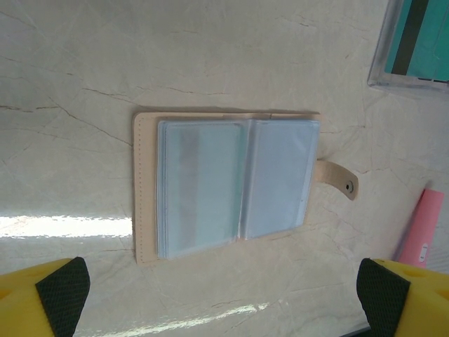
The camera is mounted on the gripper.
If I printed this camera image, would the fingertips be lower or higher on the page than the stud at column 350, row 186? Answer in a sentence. The fingertips are lower in the camera image.
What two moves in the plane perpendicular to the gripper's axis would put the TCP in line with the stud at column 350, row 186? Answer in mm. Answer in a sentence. The alignment correction needed for the stud at column 350, row 186 in gripper coordinates is 109 millimeters to the right and 42 millimeters down.
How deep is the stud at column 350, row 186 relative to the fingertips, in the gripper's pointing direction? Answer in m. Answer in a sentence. The approach-axis offset between the TCP and the stud at column 350, row 186 is 0.134 meters.
